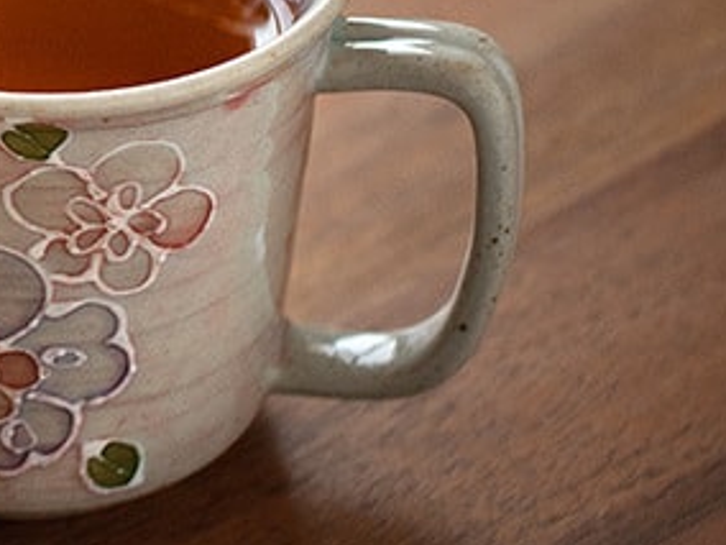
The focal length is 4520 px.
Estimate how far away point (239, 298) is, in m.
0.595
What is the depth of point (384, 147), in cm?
68.0
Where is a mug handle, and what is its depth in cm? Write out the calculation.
Location: (489, 229)
Edge pixels: (387, 395), (453, 24)
Apparent size = √((453 - 387)² + (395 - 24)²) = 377 px
True size ≈ 4.9 cm
Distance = focal length · true size / apparent size = 4520 · 4.9 / 377 = 58.7 cm
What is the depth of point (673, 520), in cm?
61.6
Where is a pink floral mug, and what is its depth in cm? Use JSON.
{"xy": [65, 198], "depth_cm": 57.0}
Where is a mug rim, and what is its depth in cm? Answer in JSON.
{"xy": [19, 98], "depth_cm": 56.1}
